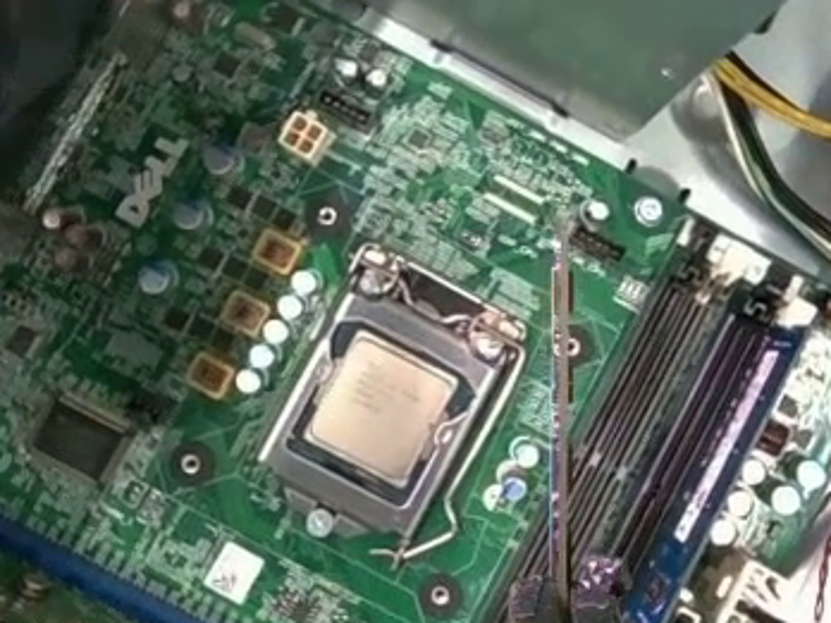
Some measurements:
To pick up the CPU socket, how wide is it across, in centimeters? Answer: 5.0 cm
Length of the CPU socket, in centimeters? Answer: 7.1 cm
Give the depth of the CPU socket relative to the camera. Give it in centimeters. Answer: 25.0 cm
